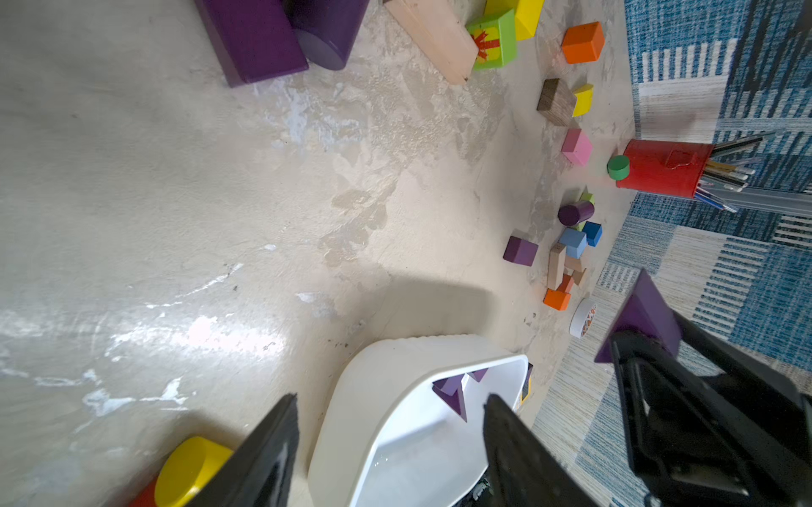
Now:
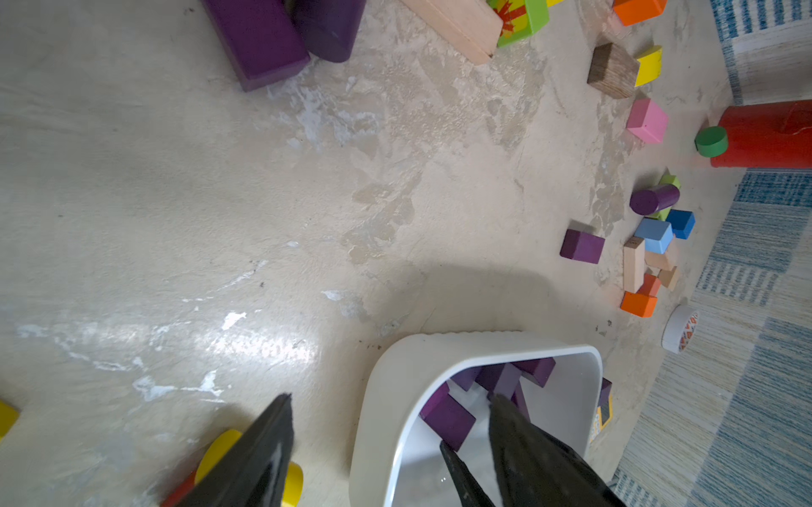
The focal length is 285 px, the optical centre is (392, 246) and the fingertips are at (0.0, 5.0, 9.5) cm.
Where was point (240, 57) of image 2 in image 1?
[234, 54]
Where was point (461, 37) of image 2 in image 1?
[443, 58]
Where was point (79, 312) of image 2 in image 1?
[18, 323]
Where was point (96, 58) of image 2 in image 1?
[55, 30]
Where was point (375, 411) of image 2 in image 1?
[345, 408]
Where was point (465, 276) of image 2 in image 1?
[426, 278]
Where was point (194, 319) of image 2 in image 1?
[159, 326]
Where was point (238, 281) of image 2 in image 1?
[210, 285]
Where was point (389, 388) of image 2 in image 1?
[363, 390]
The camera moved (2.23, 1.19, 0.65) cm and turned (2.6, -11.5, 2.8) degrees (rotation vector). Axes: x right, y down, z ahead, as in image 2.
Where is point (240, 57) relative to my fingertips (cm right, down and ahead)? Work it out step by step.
In image 1: (234, 54)
Lens distortion: small
With the camera's turn undone = (234, 54) rotated by (-2.6, 11.5, -2.8) degrees = (298, 93)
Parallax in x = 298 − 240 = 58 px
Pixels from centre = 298 − 392 = -94 px
Depth = (focal length × move right − pixels from centre × move ahead) / parallax = (285 × 2.23 − (-94) × 0.65) / 58 = (635.55 − (-61.1)) / 58 = 696.65 / 58 = 12.0 cm
Right of the camera ≈ -6.4 cm
Down from the camera ≈ -7.5 cm
From the fingertips = (right, down, depth) − fingertips = (-6.4, -7.5, 12.0) − (0.0, 5.0, 9.5) = (-6.4, -12.5, 2.5) cm
Between the fingers? no
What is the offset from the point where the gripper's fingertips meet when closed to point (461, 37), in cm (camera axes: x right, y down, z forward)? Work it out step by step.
In image 1: (443, 58)
Lens distortion: small
With the camera's turn undone = (443, 58) rotated by (-2.6, 11.5, -2.8) degrees = (493, 63)
Parallax in x = 493 − 461 = 32 px
Pixels from centre = 493 − 392 = 101 px
Depth = (focal length × move right − pixels from centre × move ahead) / parallax = (285 × 2.23 − 101 × 0.65) / 32 = (635.55 − 65.65) / 32 = 569.9 / 32 = 17.8 cm
Right of the camera ≈ 4.3 cm
Down from the camera ≈ -12.3 cm
From the fingertips = (right, down, depth) − fingertips = (4.3, -12.3, 17.8) − (0.0, 5.0, 9.5) = (4.3, -17.3, 8.3) cm
Between the fingers? no
